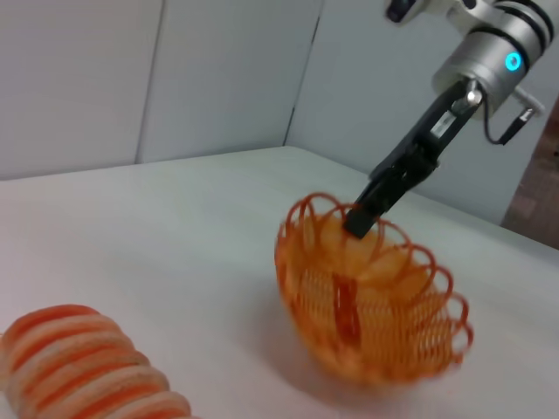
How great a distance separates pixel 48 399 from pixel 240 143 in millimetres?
610

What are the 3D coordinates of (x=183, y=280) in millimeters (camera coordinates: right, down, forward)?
(-68, 52, 400)

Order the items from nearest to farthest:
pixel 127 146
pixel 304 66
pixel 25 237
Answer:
1. pixel 25 237
2. pixel 127 146
3. pixel 304 66

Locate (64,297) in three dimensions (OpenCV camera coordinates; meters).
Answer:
(-0.132, 0.054, 0.339)

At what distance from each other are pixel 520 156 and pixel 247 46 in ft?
1.430

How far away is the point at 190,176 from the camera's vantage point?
24.69 inches

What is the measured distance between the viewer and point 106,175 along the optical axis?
0.556m

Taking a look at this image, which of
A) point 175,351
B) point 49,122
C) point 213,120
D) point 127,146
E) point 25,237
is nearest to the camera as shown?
point 175,351

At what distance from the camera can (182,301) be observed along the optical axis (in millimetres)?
373

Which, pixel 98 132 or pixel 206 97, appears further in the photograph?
pixel 206 97

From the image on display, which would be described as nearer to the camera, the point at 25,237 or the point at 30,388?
the point at 30,388

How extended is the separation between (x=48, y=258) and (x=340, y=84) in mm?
626

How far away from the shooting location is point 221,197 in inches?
23.29

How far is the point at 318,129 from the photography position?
3.014ft

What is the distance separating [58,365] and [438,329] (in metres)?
0.240

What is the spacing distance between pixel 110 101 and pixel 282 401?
0.362 meters

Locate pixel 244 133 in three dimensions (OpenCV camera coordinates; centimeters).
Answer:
(-4.3, -11.8, 80.0)

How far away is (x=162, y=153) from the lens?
647 millimetres

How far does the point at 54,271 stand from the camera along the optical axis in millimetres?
362

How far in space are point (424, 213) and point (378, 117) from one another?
192 millimetres

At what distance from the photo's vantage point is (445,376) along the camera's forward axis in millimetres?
382

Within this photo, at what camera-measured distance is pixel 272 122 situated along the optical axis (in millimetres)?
862

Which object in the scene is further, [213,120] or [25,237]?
[213,120]
